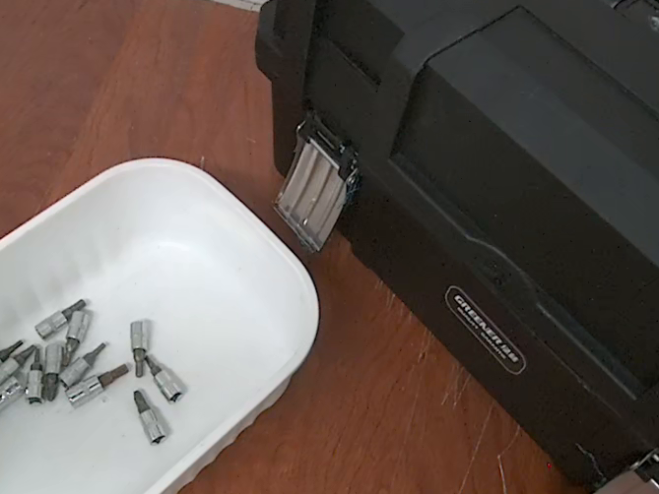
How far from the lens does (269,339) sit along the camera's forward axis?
41.7cm

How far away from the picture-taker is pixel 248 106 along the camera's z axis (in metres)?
0.54

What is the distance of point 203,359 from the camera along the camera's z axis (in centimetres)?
40.7

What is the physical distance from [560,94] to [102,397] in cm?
28.7

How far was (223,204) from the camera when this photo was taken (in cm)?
40.7

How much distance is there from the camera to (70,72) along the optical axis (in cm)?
53.9

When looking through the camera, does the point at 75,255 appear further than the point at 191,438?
Yes

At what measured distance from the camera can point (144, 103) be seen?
1.737ft

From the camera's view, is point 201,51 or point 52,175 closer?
point 52,175

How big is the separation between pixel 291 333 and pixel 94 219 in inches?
5.42

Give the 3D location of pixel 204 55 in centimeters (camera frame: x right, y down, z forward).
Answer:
(-10.4, -13.9, 56.8)

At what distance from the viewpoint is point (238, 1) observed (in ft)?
2.01

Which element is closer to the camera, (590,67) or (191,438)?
(590,67)

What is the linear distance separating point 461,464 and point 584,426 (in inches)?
3.04

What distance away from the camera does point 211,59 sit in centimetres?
56.7

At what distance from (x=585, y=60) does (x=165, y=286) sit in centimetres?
26.9

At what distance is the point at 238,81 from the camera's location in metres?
0.56

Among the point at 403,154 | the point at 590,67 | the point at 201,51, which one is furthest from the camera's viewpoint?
the point at 201,51

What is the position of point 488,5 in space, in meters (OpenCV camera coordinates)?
(0.071, -0.099, 0.328)

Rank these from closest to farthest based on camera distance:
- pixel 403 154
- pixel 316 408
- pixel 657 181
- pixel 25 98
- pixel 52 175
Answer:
pixel 657 181 < pixel 403 154 < pixel 316 408 < pixel 52 175 < pixel 25 98

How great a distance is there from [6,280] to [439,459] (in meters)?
0.27

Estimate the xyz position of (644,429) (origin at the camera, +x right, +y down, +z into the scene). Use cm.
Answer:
(14.5, 8.0, 30.5)

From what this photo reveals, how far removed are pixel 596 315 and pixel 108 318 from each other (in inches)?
11.17
